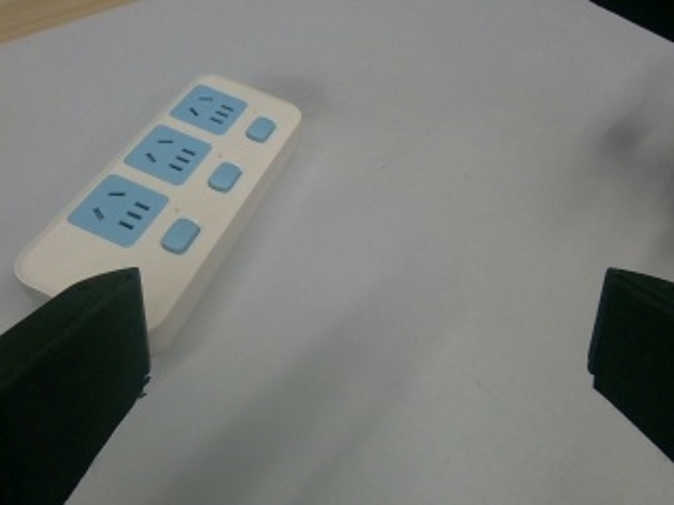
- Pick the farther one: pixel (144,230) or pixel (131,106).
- Pixel (131,106).
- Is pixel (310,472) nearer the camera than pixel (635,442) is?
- Yep.
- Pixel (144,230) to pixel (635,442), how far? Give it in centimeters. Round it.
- Around 26 cm.
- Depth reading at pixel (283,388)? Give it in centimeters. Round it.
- Around 21 cm.
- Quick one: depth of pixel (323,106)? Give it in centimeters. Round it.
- Around 33 cm.
